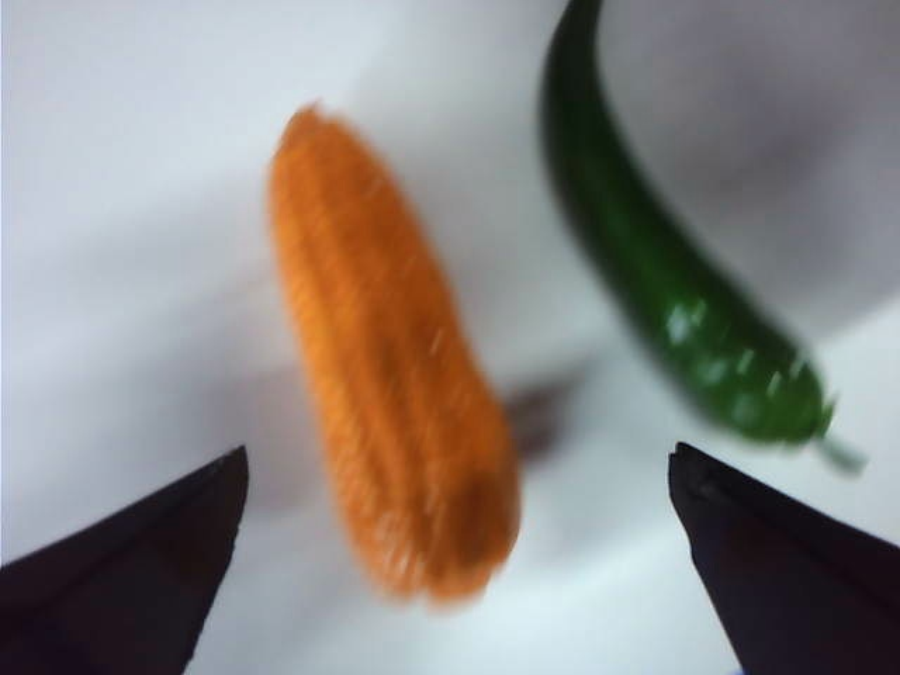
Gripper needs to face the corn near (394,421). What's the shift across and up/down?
1.6 centimeters left and 0.0 centimeters up

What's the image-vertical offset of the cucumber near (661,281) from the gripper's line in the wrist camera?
2.3 centimeters up

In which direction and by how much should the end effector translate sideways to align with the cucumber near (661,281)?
5.8 centimeters right

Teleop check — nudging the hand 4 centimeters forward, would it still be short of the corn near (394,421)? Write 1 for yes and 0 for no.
0

